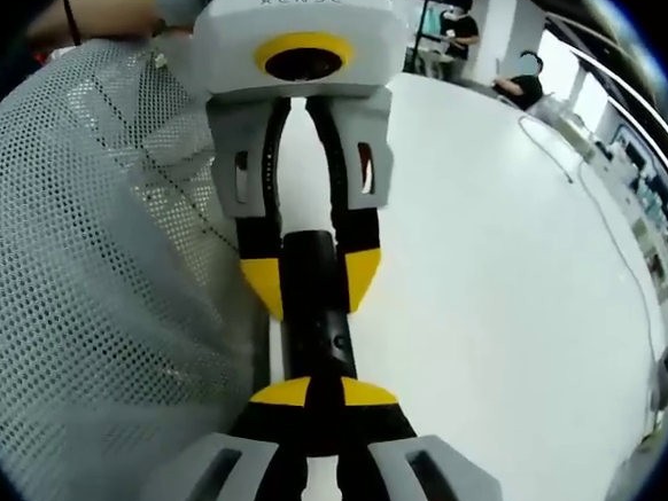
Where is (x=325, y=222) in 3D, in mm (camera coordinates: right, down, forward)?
(-7, -23, 206)

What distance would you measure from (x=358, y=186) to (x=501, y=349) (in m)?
0.17

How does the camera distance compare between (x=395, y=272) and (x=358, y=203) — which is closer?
(x=358, y=203)

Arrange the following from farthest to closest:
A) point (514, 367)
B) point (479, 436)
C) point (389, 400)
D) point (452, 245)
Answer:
point (452, 245), point (514, 367), point (479, 436), point (389, 400)

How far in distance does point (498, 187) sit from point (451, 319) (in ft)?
0.73

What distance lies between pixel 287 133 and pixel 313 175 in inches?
3.75

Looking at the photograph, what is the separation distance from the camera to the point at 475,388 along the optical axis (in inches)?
5.49

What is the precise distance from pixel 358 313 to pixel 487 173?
28.4 cm

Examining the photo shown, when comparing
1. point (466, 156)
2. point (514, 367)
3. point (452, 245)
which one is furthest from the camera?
point (466, 156)

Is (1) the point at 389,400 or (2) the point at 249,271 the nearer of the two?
(1) the point at 389,400

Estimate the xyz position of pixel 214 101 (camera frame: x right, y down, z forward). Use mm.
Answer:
(-59, -76, 94)

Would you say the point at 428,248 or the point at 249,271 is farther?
the point at 428,248

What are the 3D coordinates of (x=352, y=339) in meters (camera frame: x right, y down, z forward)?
(0.013, 0.062, 0.159)

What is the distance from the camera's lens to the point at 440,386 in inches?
5.56

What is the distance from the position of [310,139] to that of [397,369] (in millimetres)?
266

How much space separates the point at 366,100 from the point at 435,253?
144mm

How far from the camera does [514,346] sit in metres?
0.16

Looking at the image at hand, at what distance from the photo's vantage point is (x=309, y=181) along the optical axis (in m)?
0.23

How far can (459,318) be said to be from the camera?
17.1 cm

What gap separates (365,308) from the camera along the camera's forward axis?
0.567 feet

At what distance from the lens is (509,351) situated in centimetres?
15.5

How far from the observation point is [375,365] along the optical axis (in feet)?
0.49

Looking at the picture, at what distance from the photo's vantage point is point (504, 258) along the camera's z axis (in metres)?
0.21
